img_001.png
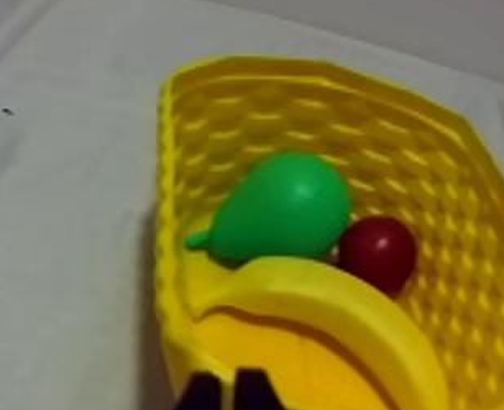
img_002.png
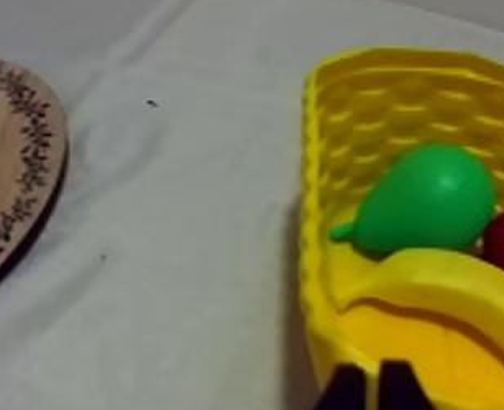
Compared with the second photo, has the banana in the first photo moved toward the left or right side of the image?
Left
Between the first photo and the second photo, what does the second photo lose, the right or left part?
Right
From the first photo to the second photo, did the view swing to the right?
No
